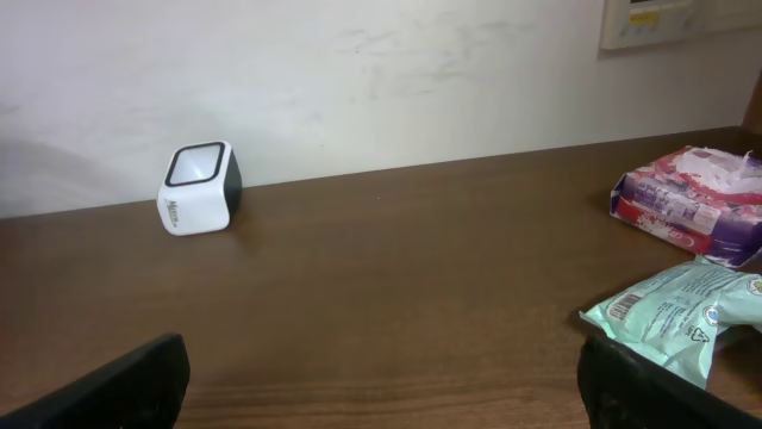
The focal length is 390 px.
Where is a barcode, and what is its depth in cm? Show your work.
Location: (620, 309)
Endpoints: (613, 318), (634, 293)
Size in the image = √((634 − 613)² + (318 − 293)²) = 33 px
True size ≈ 2.4 cm
Distance from the camera = focal length × true size ÷ size in the image = 390 × 2.4 ÷ 33 = 28.4 cm
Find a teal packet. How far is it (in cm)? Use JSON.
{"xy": [668, 316], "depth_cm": 25.1}
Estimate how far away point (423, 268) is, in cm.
39.3
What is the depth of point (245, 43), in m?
0.540
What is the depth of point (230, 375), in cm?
30.7
